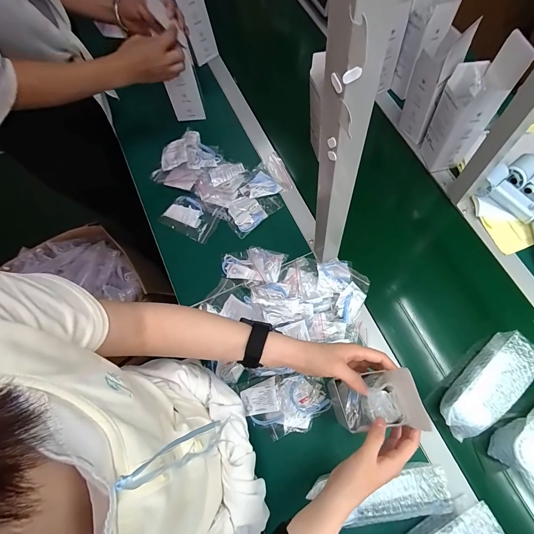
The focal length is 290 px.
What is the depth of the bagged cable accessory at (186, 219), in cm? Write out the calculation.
Edges: (171, 204), (212, 233)
True span ≈ 11.4 cm
Apparent span = √((212 - 171)² + (233 - 204)²) = 50 px
Distance = focal length × true span / apparent span = 290 × 11.4 / 50 = 66.1 cm
